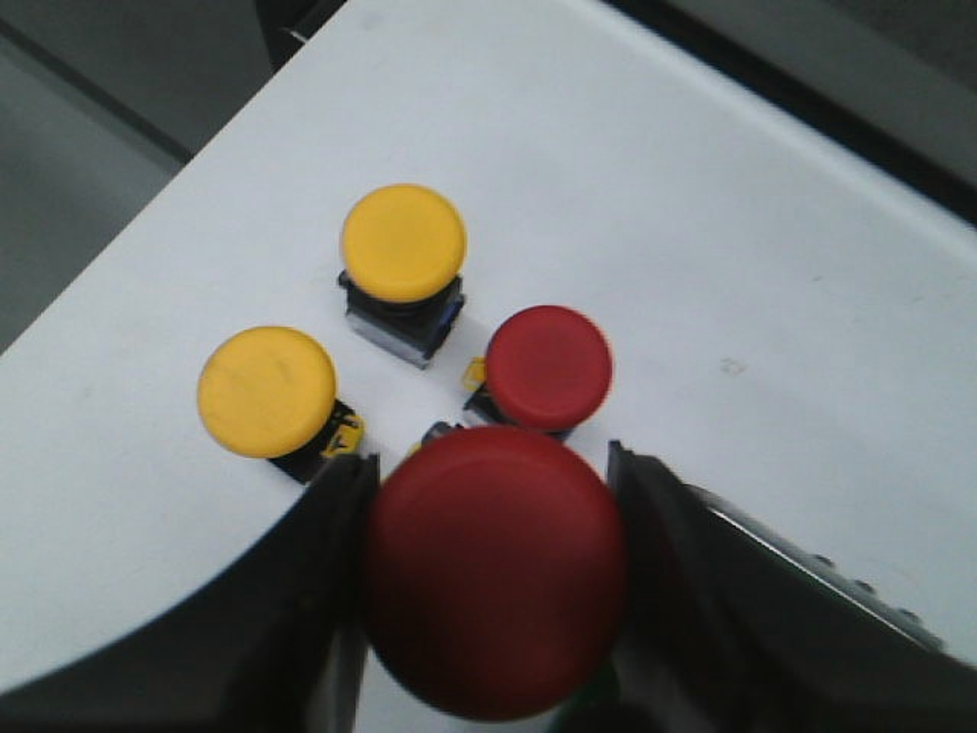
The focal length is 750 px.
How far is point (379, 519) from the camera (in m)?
0.105
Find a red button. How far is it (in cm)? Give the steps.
Pixel: (496, 570)
Edges: (362, 574), (625, 574)
Apparent span = 625 − 362 = 263 px
Real span ≈ 3.7 cm
Depth = focal length × real span / apparent span = 750 × 3.7 / 263 = 10.6 cm
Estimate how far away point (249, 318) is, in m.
0.297
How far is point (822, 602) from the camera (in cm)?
7.9
